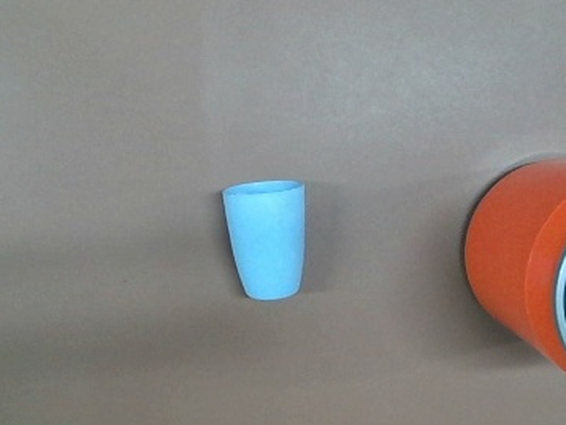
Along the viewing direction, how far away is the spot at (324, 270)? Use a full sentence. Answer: In camera coordinates, the spot at (324, 270) has a depth of 0.644 m.
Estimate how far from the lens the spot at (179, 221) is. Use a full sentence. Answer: The spot at (179, 221) is at a depth of 0.640 m.
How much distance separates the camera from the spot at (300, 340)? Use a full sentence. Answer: The depth of the spot at (300, 340) is 0.654 m.
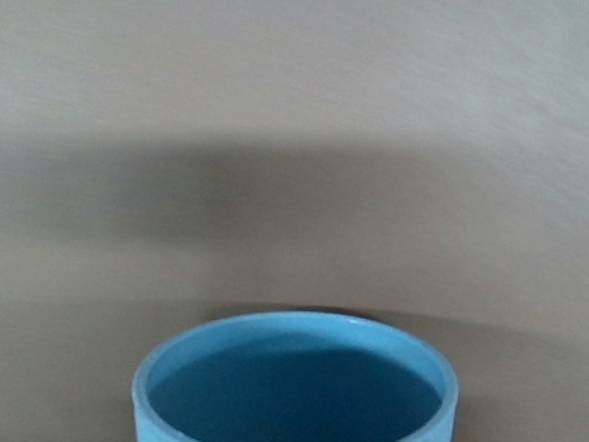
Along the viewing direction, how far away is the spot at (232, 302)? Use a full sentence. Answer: In camera coordinates, the spot at (232, 302) has a depth of 0.195 m.
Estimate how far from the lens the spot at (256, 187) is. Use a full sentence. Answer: The spot at (256, 187) is at a depth of 0.187 m.
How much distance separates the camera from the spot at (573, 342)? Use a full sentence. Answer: The depth of the spot at (573, 342) is 0.178 m.
